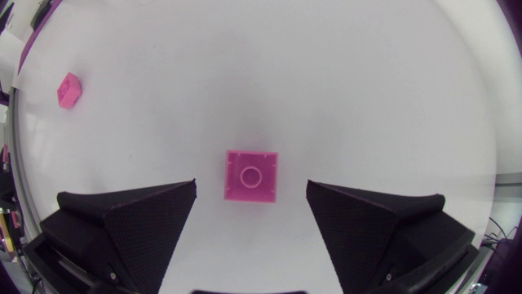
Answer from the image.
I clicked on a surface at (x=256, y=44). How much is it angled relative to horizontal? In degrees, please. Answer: 0
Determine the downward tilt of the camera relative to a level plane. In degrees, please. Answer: 86
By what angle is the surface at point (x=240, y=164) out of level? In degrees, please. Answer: 8
